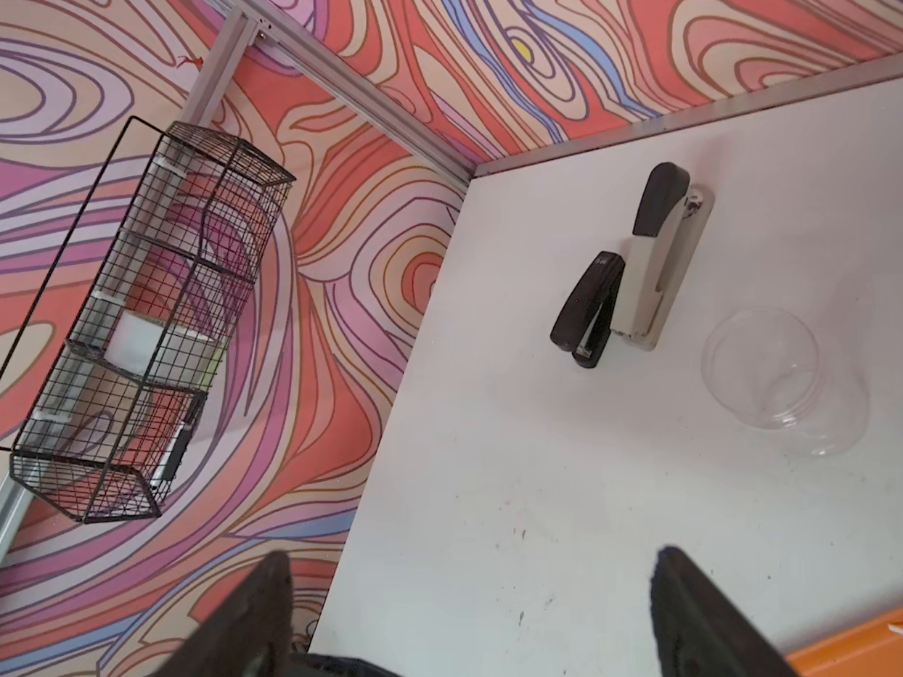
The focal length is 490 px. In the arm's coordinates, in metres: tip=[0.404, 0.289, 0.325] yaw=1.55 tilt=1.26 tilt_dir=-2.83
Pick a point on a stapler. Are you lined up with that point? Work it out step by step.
Stapler: at (642, 271)
Spot straight below the gripper: (868, 661)
Gap right in the image ≈ -0.053 m
Gap up in the image ≈ 0.262 m
Image right, in the arm's axes = (cos(yaw), sin(yaw)) = (cos(1.55), sin(1.55)) = (0.021, 1.000)
Image up, in the arm's axes = (-sin(yaw), cos(yaw)) = (-1.000, 0.021)
Move = gap right × image right + gap up × image up = -0.053 × (0.021, 1.000) + 0.262 × (-1.000, 0.021) = (-0.263, -0.047) m
Target = tip + move = (0.404, 0.289) + (-0.263, -0.047) = (0.141, 0.242) m
Distance to move = √((-0.263)² + (-0.047)²) = 0.267 m
Lined up (within 0.02 m)? 0.267 ≥ 0.02, so no
